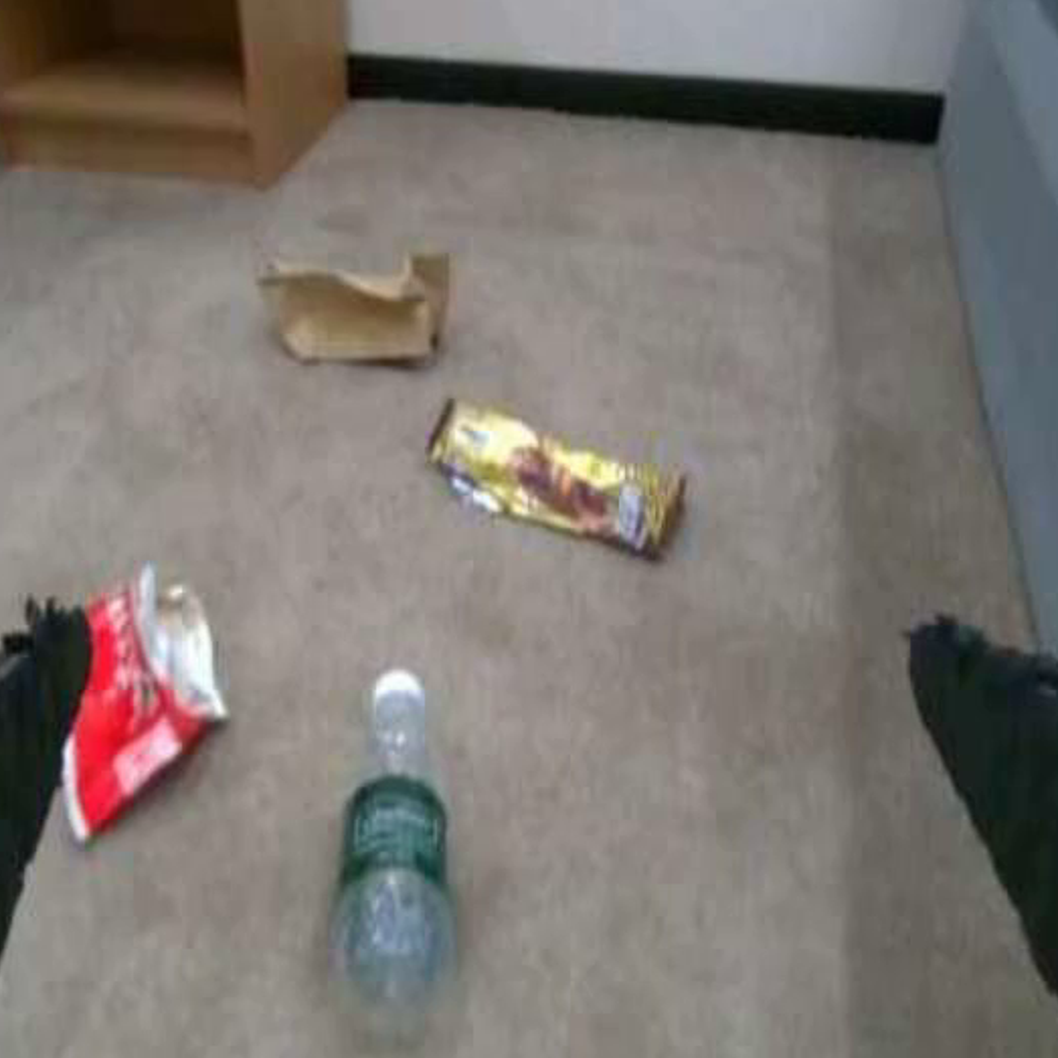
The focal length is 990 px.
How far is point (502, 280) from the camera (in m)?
1.046
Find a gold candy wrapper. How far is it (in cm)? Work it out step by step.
Pixel: (502, 466)
Opposite edges: (431, 440), (677, 523)
Apparent span = √((677 - 431)² + (523 - 440)²) = 260 px
Physical span ≈ 20.4 cm
Distance from the camera = focal length × physical span / apparent span = 990 × 20.4 / 260 = 77.7 cm
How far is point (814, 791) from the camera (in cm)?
58.6
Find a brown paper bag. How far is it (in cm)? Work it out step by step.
Pixel: (334, 314)
Opposite edges: (274, 308), (448, 308)
Apparent span = 448 - 274 = 174 px
Physical span ≈ 16.6 cm
Distance from the camera = focal length × physical span / apparent span = 990 × 16.6 / 174 = 94.4 cm
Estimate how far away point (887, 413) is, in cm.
85.7
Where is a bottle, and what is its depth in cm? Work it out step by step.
Pixel: (395, 951)
Opposite edges: (342, 854), (446, 854)
Apparent span = 446 - 342 = 104 px
Physical span ≈ 5.1 cm
Distance from the camera = focal length × physical span / apparent span = 990 × 5.1 / 104 = 48.5 cm
